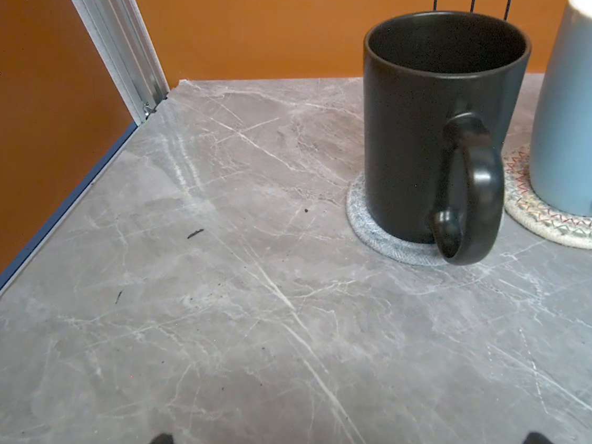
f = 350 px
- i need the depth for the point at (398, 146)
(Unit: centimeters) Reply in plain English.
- The estimated depth of the point at (398, 146) from the camera is 17.8 cm.
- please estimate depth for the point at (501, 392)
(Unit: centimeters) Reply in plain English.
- Along the camera's viewing axis, the point at (501, 392) is 14.9 cm out.
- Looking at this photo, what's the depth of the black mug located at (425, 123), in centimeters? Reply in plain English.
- The black mug located at (425, 123) is at a depth of 16.2 cm.
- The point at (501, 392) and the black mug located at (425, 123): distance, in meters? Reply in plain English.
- The distance from the point at (501, 392) to the black mug located at (425, 123) is 0.124 m.
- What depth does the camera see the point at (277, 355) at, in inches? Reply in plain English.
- The estimated depth of the point at (277, 355) from the camera is 7.3 in.
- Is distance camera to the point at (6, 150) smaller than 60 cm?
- Yes
